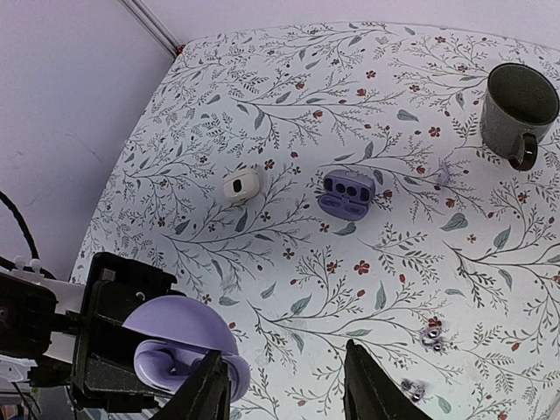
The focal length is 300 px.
How far must the fingertips go to be at the dark mug near (521,104)? (in cm) Reply in plain English. The gap between the jaw tips and the dark mug near (521,104) is about 38.8 centimeters.
